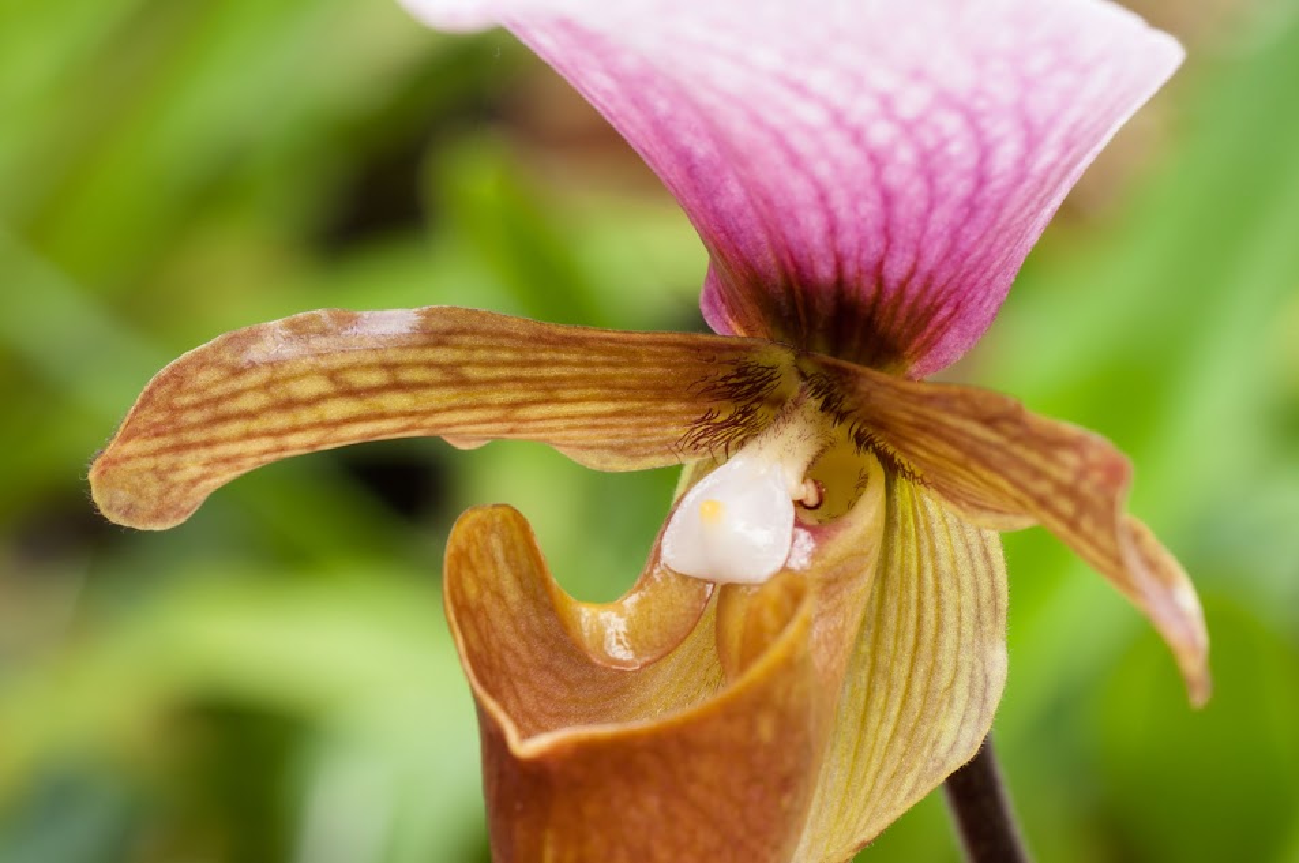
wondering how long the striped brown petal at (x=428, y=394) is
Use a full sentence.
=> End to end, the striped brown petal at (x=428, y=394) spans about 1.4 in.
How far back from the lens is the striped brown petal at (x=428, y=394)? Use a full sentence.
=> The scene depth at the striped brown petal at (x=428, y=394) is 4.9 in.
The white staminode shield — depth? Use a full sentence.
=> Seen from the camera, the white staminode shield lies at a depth of 4.8 in.
